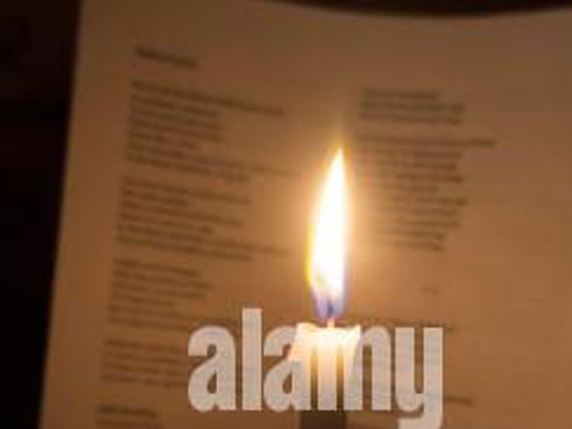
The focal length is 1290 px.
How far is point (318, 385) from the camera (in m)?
0.240
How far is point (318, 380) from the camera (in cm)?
24.0
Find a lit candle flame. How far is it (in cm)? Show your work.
Location: (330, 243)
Edge pixels: (326, 319), (337, 152)
Span in the image = √((337 - 326)² + (319 - 152)²) = 167 px
Actual span ≈ 3.5 cm
Distance from the camera = focal length × actual span / span in the image = 1290 × 3.5 / 167 = 27.0 cm
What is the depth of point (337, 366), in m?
0.239
